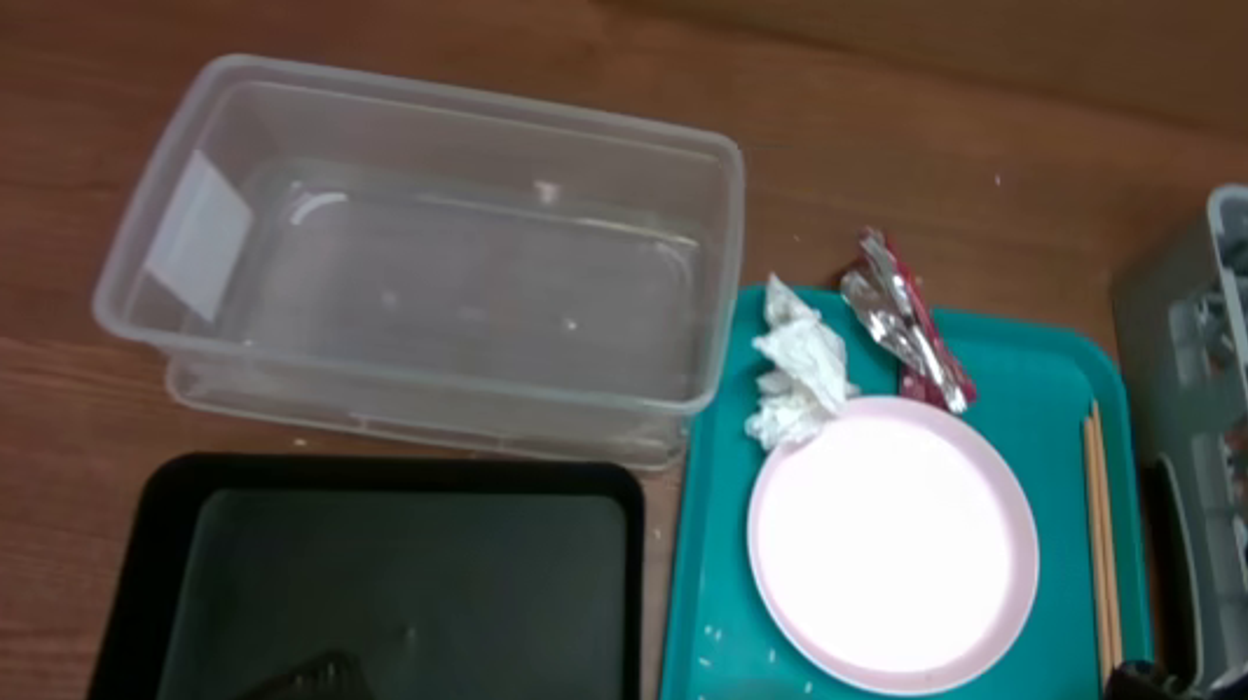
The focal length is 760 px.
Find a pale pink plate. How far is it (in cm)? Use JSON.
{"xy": [890, 518], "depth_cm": 49.4}
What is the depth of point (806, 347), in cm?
47.6
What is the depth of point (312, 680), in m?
0.083
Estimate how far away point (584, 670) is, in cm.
43.7
